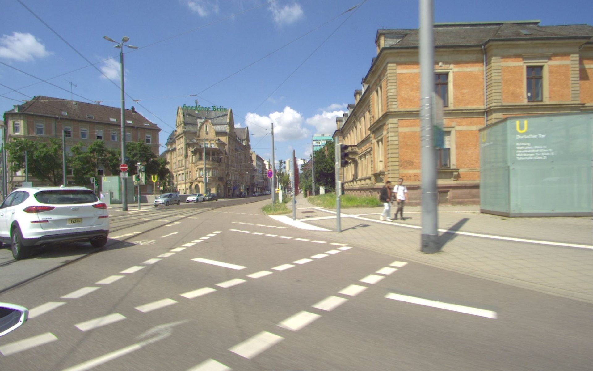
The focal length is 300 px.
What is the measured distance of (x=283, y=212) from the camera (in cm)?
2032

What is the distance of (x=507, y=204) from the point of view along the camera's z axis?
13.3m

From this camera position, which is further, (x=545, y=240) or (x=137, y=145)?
(x=137, y=145)

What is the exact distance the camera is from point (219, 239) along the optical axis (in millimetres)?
9849

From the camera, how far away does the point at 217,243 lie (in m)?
8.95

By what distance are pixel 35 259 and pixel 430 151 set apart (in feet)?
30.7

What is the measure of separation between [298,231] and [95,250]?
6.54 metres

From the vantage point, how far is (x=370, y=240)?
946cm

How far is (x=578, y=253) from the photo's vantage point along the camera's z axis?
6.77 metres

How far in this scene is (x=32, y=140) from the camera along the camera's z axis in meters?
47.0

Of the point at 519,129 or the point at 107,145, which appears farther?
the point at 107,145

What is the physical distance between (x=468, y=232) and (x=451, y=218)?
13.2ft

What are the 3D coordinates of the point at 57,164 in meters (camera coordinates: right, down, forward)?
(-38.55, -4.07, 48.89)

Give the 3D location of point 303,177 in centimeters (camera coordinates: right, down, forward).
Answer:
(154, -333, 7516)

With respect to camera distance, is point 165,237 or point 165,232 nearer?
point 165,237

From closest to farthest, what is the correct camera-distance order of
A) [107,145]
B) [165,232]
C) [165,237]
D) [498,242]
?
1. [498,242]
2. [165,237]
3. [165,232]
4. [107,145]

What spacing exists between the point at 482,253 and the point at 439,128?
10.0ft

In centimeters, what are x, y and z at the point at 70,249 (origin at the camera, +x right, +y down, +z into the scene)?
(-580, 143, 778)

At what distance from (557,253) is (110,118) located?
73.5 meters

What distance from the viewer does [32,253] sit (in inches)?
267

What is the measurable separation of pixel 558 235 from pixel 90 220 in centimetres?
1268

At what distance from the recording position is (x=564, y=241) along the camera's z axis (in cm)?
800

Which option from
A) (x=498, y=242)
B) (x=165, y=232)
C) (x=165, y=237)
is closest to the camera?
(x=498, y=242)
